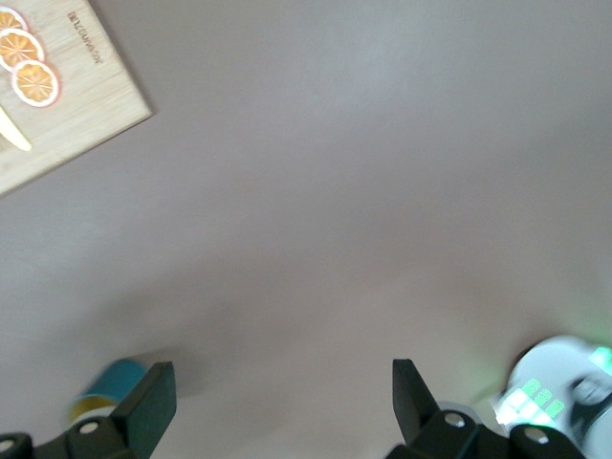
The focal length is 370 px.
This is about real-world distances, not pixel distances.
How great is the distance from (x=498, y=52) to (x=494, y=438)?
1.920ft

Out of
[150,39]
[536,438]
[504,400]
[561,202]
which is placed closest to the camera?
[536,438]

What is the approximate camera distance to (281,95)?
530 mm

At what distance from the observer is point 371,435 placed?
24.87 inches

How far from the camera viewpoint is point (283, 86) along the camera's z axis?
0.528 m

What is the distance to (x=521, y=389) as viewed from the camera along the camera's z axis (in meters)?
0.592

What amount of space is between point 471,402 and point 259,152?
1.797ft

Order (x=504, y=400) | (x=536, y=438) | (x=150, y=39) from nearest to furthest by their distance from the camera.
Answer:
1. (x=536, y=438)
2. (x=150, y=39)
3. (x=504, y=400)

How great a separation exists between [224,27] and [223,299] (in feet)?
1.300

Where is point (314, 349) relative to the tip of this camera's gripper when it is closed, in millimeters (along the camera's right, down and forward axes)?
(20, 132, 435)

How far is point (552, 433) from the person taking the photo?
0.307ft

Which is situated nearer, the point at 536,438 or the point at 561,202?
the point at 536,438

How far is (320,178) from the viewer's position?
0.553 metres

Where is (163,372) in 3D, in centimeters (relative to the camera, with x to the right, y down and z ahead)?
(-5.5, 5.4, 13.9)

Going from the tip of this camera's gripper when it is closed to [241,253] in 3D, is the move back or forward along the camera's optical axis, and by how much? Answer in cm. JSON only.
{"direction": "forward", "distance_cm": 40.2}

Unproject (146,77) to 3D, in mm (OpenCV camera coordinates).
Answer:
(-227, -215, 516)

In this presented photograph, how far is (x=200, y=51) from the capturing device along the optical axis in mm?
514

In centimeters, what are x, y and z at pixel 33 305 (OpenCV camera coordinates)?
(-41.7, 11.3, 55.7)

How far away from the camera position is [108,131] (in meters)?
0.514

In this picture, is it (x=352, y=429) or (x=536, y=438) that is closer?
(x=536, y=438)

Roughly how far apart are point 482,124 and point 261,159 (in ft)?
1.099

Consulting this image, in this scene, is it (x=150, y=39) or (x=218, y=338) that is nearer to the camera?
(x=150, y=39)

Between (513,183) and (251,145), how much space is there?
15.92 inches

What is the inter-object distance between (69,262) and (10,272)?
88 millimetres

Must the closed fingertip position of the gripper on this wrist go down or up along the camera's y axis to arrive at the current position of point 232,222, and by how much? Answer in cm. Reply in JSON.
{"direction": "up", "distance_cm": 7.3}

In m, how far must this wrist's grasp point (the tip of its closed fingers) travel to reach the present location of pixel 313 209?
0.408

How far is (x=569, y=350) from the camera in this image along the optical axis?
0.599 meters
